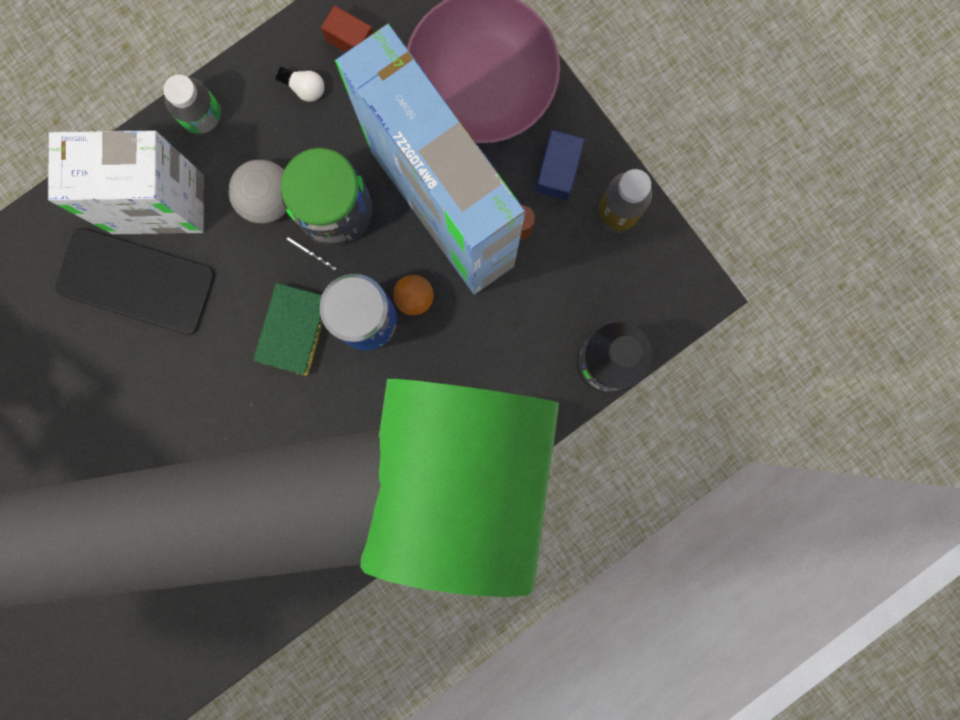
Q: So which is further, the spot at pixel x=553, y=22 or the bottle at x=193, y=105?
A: spot at pixel x=553, y=22
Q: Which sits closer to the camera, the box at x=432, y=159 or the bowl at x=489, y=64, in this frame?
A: box
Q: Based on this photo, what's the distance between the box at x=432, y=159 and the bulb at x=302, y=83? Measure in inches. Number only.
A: 13.1
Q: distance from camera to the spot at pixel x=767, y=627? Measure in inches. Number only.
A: 38.1
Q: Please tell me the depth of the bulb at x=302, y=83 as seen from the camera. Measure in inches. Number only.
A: 43.6
